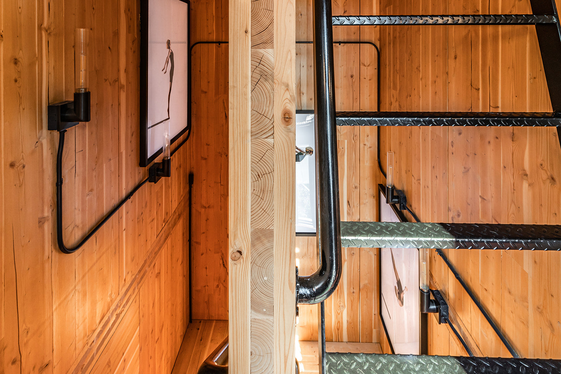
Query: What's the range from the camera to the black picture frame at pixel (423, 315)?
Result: 206.1 centimetres
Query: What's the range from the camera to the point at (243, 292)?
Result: 82.5 centimetres
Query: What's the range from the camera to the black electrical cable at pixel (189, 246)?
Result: 312.0 centimetres
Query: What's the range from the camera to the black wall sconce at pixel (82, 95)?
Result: 129.8 centimetres
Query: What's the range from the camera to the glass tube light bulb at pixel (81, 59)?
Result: 135.6 centimetres
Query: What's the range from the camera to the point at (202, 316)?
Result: 319.9 centimetres
